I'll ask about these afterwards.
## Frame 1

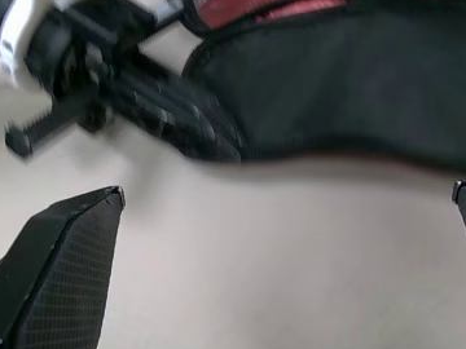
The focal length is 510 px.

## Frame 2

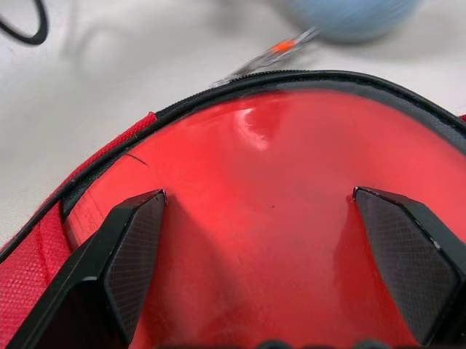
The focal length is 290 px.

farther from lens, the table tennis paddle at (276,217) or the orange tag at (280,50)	orange tag
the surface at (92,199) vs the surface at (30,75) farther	surface at (30,75)
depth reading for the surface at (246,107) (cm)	11.8
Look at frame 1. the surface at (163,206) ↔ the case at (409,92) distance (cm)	13.7
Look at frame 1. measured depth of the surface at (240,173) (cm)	25.5
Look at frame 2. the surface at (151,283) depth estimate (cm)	9.0
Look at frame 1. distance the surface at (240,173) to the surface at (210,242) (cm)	4.0
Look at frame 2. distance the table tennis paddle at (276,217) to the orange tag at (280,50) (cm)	9.7
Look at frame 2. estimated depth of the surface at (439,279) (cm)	6.2
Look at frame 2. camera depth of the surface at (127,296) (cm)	6.9
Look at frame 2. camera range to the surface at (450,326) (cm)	6.1
